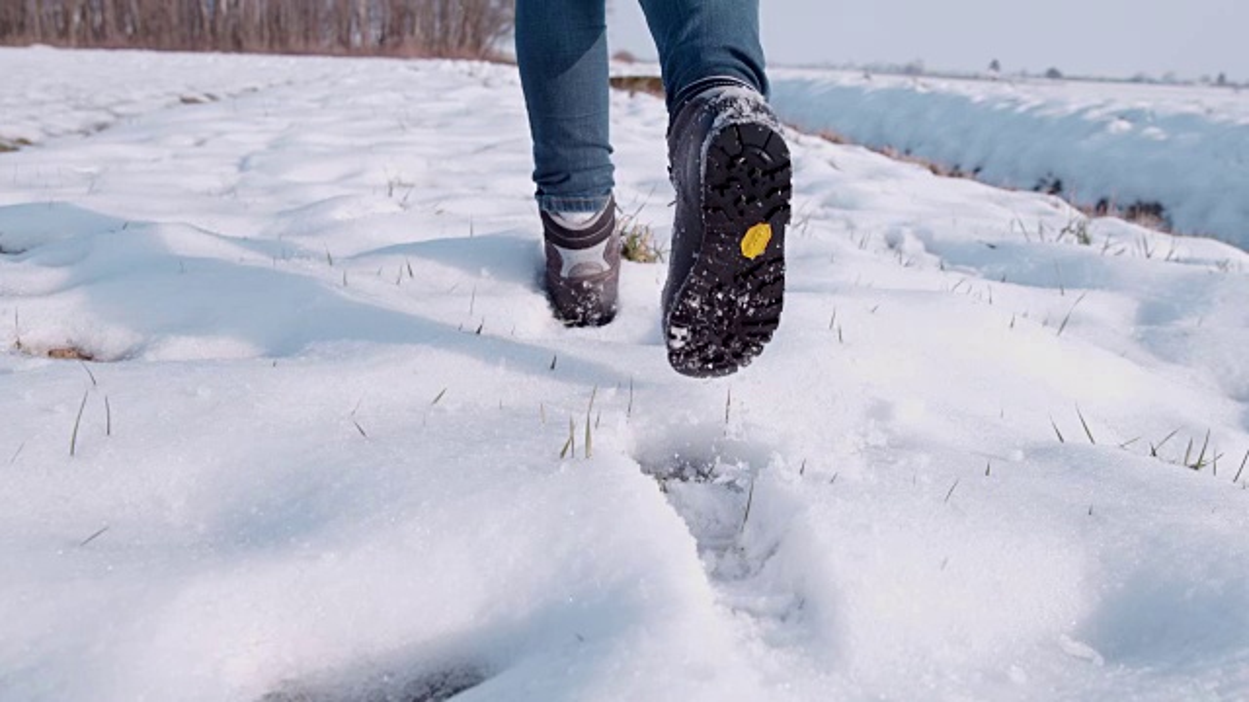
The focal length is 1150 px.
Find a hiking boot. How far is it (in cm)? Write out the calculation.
Pixel: (726, 231)
Endpoints: (715, 375), (734, 86)
Apparent size = sqrt((734 - 715)**2 + (375 - 86)**2) = 290 px
Real size ~ 27.0 cm
Distance from the camera = focal length * real size / apparent size = 1150 * 27.0 / 290 = 107.1 cm
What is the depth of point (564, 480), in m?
0.988
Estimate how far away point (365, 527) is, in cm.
92.5
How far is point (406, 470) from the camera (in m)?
1.001
